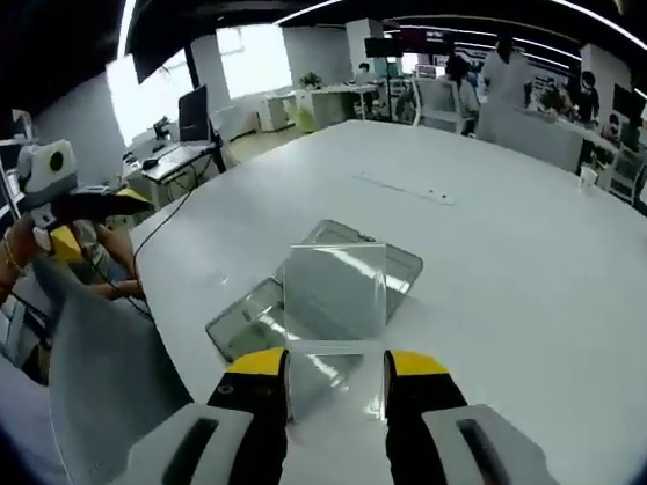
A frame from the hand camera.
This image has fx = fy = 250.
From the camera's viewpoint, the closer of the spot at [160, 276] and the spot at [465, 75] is the spot at [160, 276].
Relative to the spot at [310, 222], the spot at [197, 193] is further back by 23.8 cm.
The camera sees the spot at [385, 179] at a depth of 59.8 cm.
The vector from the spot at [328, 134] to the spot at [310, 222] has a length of 70.3 cm.
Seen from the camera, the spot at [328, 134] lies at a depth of 103.4 cm.
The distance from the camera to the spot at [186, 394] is 24.6 cm.
